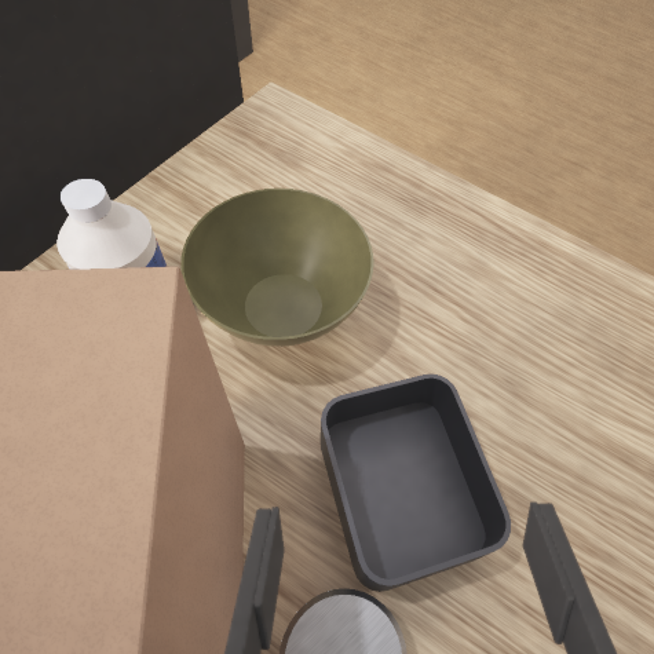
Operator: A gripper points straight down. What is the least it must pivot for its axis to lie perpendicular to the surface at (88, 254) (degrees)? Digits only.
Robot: 53
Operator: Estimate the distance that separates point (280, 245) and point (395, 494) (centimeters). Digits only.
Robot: 26
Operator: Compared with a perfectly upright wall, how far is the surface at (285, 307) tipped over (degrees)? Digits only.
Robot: 90
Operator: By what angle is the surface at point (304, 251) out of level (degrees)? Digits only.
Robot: 55
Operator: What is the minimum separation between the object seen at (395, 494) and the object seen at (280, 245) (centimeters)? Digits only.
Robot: 5
